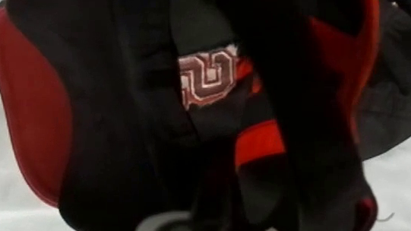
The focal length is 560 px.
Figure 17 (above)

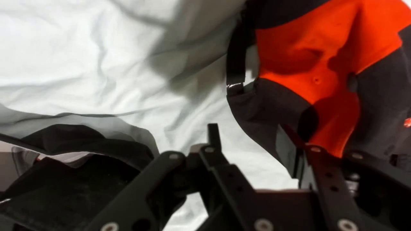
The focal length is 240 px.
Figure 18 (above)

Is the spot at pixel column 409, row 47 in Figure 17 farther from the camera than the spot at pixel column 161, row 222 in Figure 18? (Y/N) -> Y.
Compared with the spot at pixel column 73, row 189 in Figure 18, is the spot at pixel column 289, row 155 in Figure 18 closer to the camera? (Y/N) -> Y.
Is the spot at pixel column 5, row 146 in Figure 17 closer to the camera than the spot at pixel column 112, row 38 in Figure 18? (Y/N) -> N.
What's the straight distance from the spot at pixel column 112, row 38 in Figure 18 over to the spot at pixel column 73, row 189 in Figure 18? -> 0.160m.
